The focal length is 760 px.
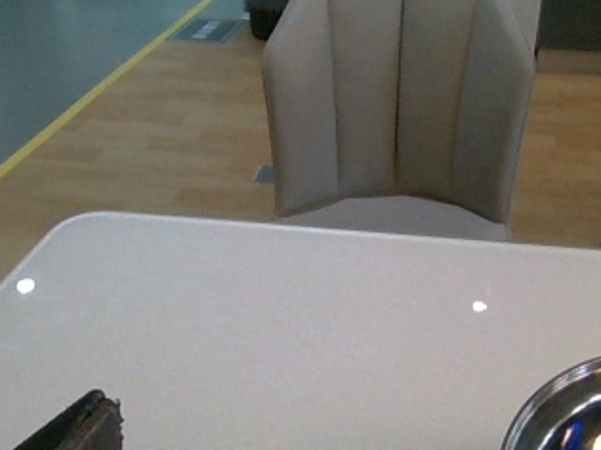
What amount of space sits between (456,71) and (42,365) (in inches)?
38.79

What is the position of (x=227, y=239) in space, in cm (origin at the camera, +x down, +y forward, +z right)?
(1.6, 84.1, -7.8)

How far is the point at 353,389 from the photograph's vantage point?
0.62 metres

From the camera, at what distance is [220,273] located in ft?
2.58

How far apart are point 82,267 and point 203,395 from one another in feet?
0.81

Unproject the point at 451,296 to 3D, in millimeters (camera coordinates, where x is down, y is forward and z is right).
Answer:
(70, 734, 147)

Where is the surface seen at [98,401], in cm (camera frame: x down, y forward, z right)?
(2.4, 10.3, -2.7)

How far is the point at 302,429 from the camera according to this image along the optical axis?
586mm

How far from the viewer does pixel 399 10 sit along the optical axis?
1412 millimetres

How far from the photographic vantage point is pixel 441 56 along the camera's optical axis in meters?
1.41

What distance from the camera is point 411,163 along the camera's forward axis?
60.53 inches

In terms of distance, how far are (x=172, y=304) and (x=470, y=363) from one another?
0.947ft

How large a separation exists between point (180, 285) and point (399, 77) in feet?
2.75

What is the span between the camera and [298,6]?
4.499 feet

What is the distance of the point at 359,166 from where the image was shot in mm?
1554

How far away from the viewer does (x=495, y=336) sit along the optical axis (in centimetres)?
67.8
